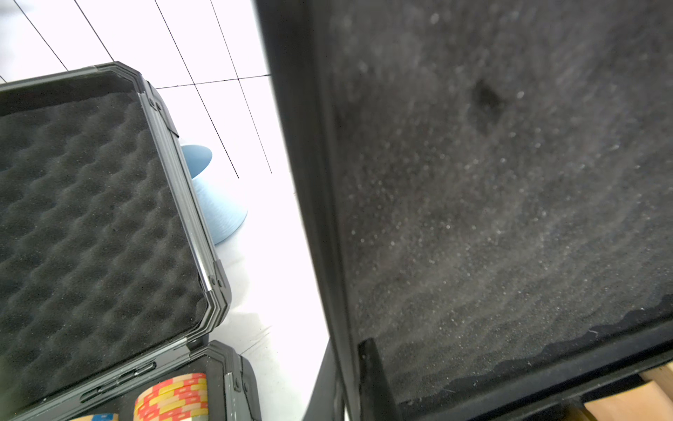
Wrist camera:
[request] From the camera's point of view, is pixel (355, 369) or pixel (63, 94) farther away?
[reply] pixel (63, 94)
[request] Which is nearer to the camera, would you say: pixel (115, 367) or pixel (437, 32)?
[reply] pixel (437, 32)
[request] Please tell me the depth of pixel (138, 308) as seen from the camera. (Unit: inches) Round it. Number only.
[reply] 7
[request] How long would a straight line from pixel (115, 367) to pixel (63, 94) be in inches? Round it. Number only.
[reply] 7
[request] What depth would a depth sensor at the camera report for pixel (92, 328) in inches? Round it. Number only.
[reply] 6
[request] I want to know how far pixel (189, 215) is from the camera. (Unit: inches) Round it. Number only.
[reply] 7
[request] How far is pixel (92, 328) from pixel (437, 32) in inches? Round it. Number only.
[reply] 10
